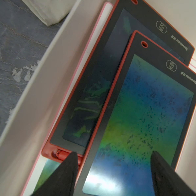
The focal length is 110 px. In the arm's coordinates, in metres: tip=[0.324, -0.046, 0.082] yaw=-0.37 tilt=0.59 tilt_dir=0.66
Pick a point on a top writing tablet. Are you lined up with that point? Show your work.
Top writing tablet: pixel (145, 118)
Where the gripper would land: (100, 140)
Offset right in the picture ≈ 0.063 m
Offset up in the picture ≈ 0.022 m
Picture right, in the arm's axes = (cos(yaw), sin(yaw)) = (cos(-0.37), sin(-0.37)) = (0.932, -0.362)
Picture up, in the arm's axes = (-sin(yaw), cos(yaw)) = (0.362, 0.932)
Move = offset right × picture right + offset up × picture up = 0.063 × (0.932, -0.362) + 0.022 × (0.362, 0.932) = (0.067, -0.002) m
Target = tip + move = (0.324, -0.046) + (0.067, -0.002) = (0.391, -0.048) m
Distance to move = √(0.067² + (-0.002)²) = 0.067 m
Lined up (within 0.02 m)? 0.067 ≥ 0.02, so no
